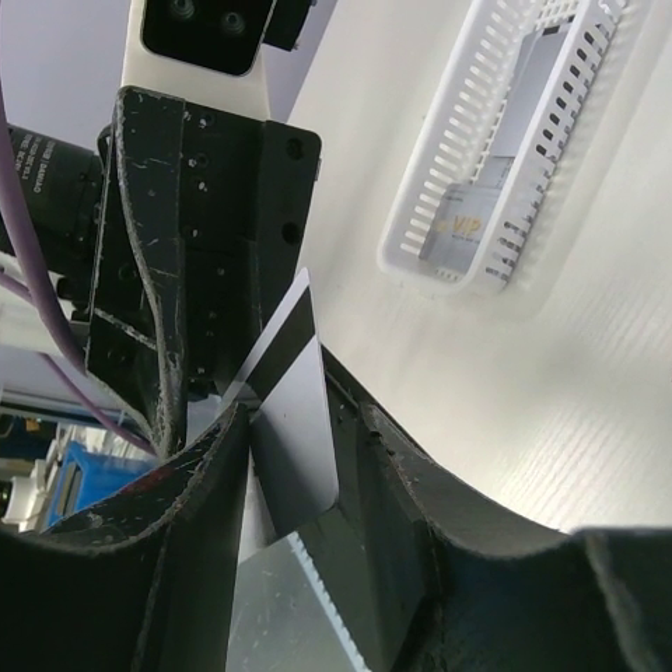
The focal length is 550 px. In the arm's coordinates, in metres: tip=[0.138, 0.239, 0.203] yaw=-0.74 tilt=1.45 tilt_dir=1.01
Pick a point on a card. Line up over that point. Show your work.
Card: pixel (294, 451)
Going straight down, the gripper lands at: (654, 498)
Gap right in the image ≈ 0.018 m (as if seen from straight overhead; perspective puts the point's pixel left of the landing spot)
Gap up in the image ≈ -0.017 m (as if seen from straight overhead; perspective puts the point's pixel above the landing spot)
Image right, in the arm's axes = (cos(yaw), sin(yaw)) = (cos(-0.74), sin(-0.74)) = (0.738, -0.674)
Image up, in the arm's axes = (-sin(yaw), cos(yaw)) = (0.674, 0.738)
Move = gap right × image right + gap up × image up = 0.018 × (0.738, -0.674) + (-0.017) × (0.674, 0.738) = (0.002, -0.025) m
Goal = tip + move = (0.138, 0.239) + (0.002, -0.025) = (0.140, 0.214) m
Length of the move = √(0.002² + (-0.025)²) = 0.025 m
Lined up before the move (within 0.02 m)? 0.025 ≥ 0.02, so no
